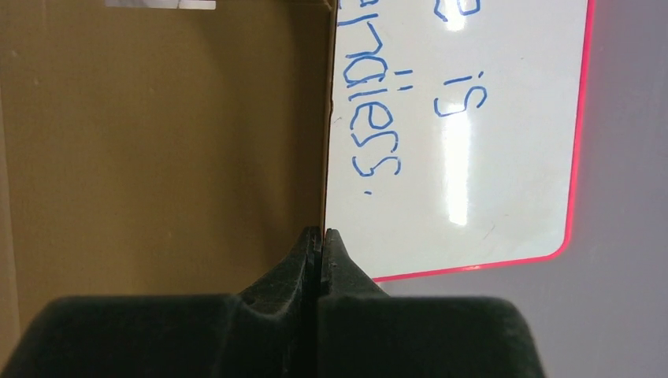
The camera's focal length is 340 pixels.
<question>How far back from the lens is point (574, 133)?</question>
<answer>Roughly 32.3 cm.</answer>
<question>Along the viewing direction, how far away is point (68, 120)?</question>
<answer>Roughly 17.3 cm.</answer>
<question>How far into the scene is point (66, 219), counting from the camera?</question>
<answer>Roughly 18.3 cm.</answer>
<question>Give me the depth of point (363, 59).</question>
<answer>Roughly 30.1 cm.</answer>
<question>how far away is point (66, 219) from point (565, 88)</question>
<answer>Roughly 39.2 cm.</answer>
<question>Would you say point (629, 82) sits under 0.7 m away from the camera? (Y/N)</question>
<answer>Y.</answer>
